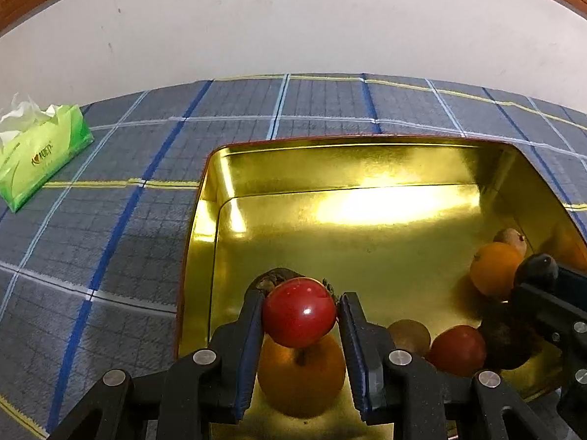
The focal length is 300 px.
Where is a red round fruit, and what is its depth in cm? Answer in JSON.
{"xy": [299, 317], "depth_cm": 10.3}
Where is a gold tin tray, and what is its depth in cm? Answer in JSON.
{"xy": [347, 168], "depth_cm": 21.2}
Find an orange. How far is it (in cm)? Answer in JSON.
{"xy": [301, 373], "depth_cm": 11.3}
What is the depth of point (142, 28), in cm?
41.2
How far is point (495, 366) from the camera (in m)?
0.124
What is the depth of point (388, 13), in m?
0.414
